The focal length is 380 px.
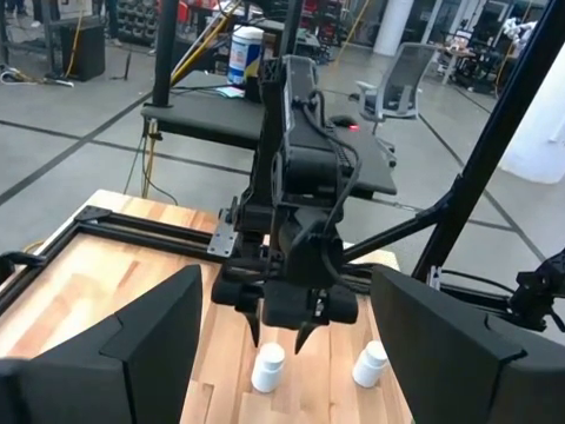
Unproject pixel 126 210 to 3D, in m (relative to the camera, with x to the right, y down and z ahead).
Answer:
(-0.370, -0.004, 0.875)

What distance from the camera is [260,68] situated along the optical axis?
2.052 ft

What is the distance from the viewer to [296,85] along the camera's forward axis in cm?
52.0

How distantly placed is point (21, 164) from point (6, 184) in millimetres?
278

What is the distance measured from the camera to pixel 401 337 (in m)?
0.090

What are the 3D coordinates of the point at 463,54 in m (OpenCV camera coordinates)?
(2.602, -2.278, 5.720)

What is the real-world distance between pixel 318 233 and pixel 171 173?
258.8cm

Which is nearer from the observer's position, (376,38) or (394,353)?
(394,353)

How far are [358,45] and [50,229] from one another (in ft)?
17.756

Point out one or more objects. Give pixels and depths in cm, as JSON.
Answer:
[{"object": "bottle", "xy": [266, 368], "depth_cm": 54.4}]

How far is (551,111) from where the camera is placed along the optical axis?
12.338 feet

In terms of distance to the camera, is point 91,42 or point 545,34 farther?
point 91,42

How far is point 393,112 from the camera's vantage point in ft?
11.383

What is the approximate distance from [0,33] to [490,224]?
16.803ft

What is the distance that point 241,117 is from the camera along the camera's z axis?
125.8cm

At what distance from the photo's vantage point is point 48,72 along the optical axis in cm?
406.0

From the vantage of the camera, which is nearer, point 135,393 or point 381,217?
point 135,393

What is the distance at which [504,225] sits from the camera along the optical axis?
3.214 meters
